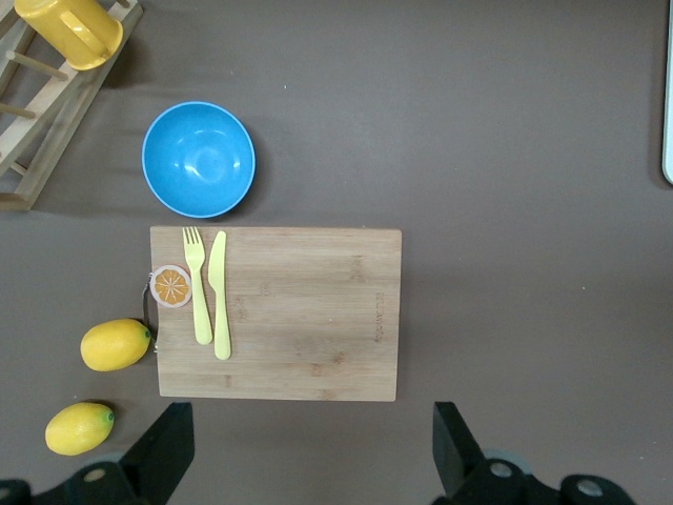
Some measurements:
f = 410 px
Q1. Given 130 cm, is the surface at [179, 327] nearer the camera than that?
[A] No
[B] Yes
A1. [B] Yes

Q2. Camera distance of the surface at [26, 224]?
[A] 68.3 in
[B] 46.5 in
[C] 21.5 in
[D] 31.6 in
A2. [C] 21.5 in

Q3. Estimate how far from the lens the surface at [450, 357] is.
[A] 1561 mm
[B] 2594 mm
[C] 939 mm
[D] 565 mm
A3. [D] 565 mm

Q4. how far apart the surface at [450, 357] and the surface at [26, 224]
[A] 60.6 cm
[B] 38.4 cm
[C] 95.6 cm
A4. [A] 60.6 cm

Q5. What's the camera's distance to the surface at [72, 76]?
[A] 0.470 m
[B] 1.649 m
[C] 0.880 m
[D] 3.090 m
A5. [A] 0.470 m

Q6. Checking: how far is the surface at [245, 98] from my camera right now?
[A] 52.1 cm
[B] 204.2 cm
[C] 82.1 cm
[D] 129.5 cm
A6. [A] 52.1 cm

